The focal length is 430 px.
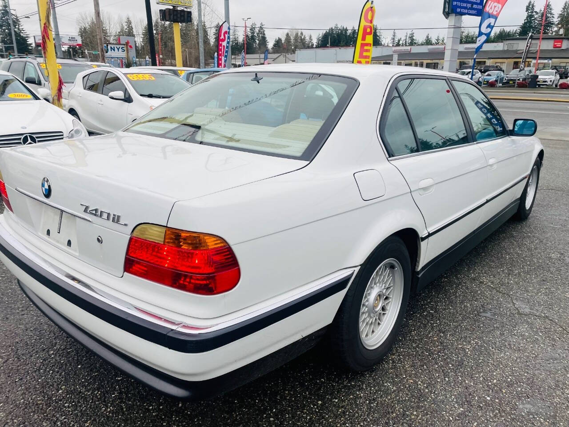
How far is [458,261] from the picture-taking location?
3.81 metres

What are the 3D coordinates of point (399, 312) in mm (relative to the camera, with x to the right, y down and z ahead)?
(674, 577, 2541)

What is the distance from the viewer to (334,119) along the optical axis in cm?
212

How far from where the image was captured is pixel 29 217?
2.18 meters

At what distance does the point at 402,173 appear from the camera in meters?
2.28

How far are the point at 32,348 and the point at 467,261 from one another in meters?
3.40

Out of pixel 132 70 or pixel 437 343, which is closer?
pixel 437 343

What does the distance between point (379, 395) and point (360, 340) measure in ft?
0.99

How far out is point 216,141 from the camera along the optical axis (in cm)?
224

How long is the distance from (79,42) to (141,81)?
65.6 metres

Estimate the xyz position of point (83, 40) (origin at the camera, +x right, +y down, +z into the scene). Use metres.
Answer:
(-33.05, -28.45, 71.19)

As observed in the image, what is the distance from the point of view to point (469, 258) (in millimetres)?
3941

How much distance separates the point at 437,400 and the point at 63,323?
71.9 inches

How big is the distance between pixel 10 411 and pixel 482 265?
3.52 meters

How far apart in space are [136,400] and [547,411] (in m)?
2.01

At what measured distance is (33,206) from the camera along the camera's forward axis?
6.97 feet

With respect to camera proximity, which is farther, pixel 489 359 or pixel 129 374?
pixel 489 359

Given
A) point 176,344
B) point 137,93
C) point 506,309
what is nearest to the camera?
point 176,344

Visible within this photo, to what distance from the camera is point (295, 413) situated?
206cm

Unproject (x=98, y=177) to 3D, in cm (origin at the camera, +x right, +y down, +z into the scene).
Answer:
(-75, -15, 176)

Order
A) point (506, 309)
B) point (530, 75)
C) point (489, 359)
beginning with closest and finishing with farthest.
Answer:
point (489, 359), point (506, 309), point (530, 75)

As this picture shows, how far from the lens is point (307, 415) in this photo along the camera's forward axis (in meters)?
2.05

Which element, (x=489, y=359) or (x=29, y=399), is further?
(x=489, y=359)
